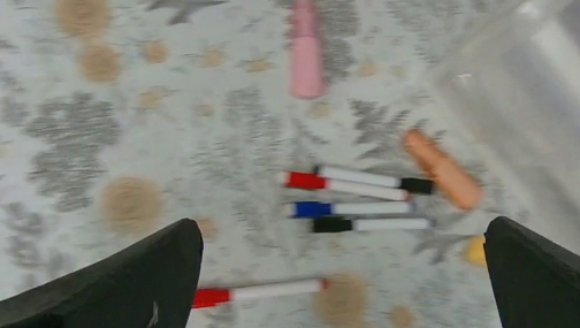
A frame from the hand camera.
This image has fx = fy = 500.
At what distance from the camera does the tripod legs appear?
Not visible
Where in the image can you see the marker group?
(371, 210)
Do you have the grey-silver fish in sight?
No
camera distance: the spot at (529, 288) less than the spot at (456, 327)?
Yes
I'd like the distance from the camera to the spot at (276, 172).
40 centimetres
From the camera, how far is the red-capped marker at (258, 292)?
37 centimetres
